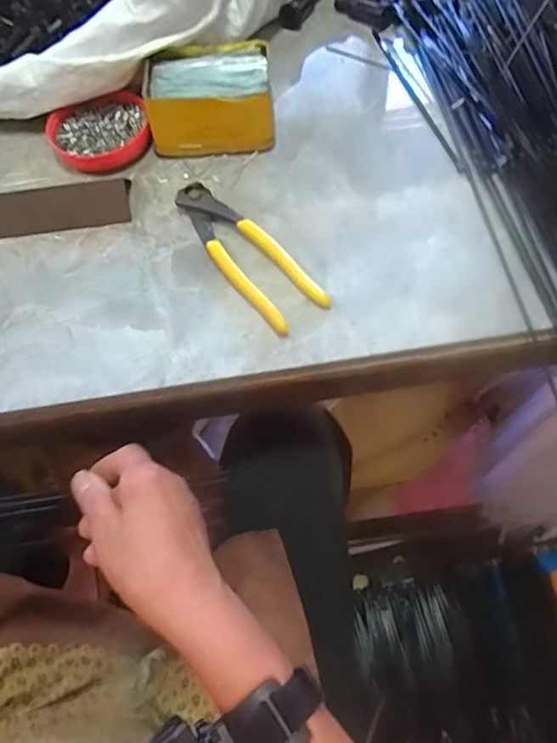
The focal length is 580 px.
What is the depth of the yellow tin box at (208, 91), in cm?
51.6
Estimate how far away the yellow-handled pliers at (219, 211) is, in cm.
46.1
